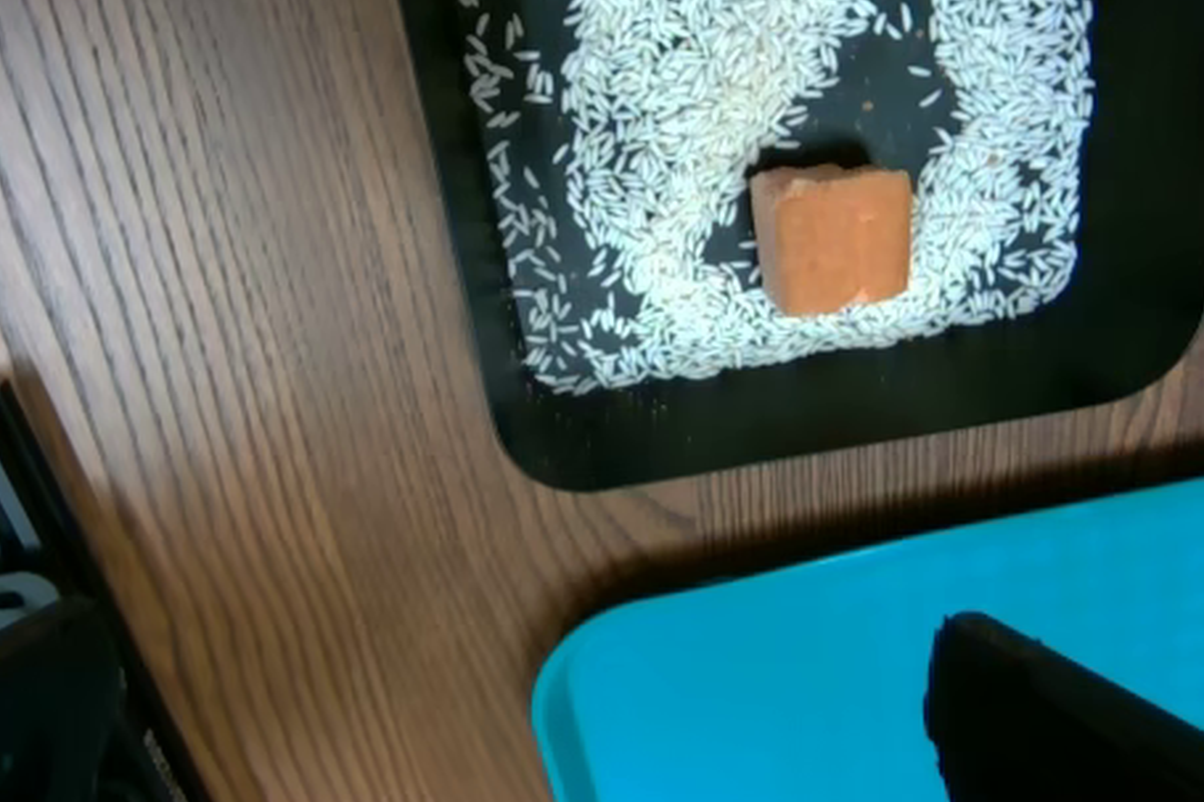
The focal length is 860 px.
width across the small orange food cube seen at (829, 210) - 3.9 centimeters
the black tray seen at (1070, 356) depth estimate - 26.2 centimeters
